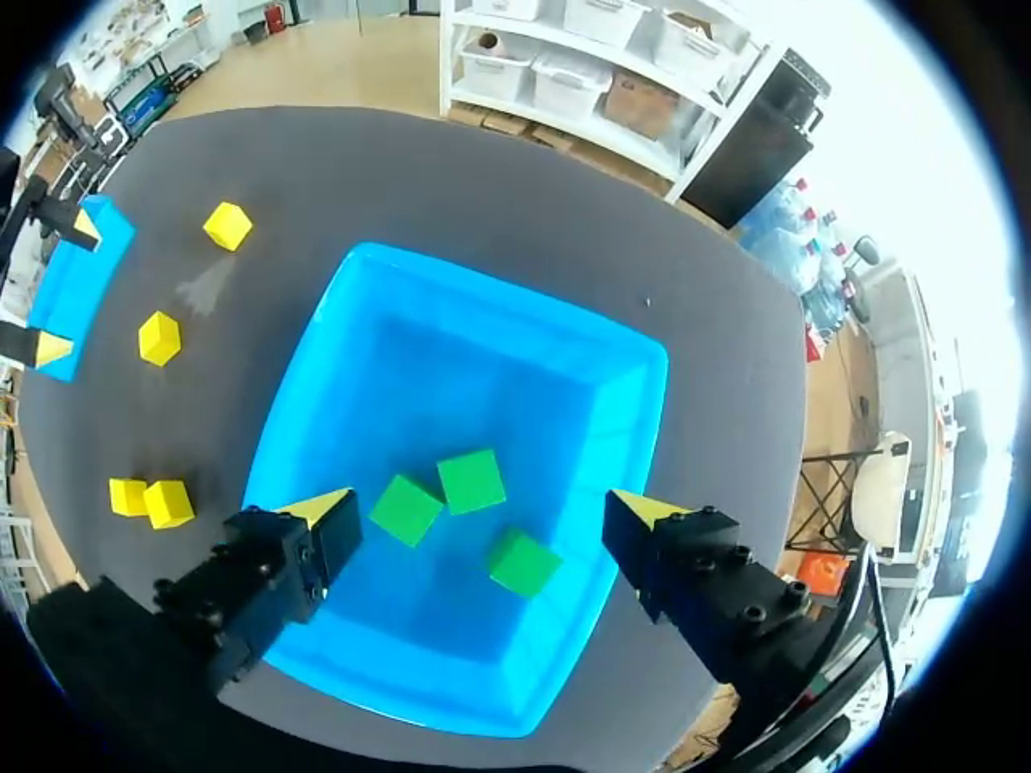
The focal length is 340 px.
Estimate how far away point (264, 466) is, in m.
0.125
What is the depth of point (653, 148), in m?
1.087
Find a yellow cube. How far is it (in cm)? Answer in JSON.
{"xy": [227, 226], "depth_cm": 19.9}
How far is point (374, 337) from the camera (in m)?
0.206
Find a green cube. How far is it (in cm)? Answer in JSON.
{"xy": [471, 475], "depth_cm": 16.4}
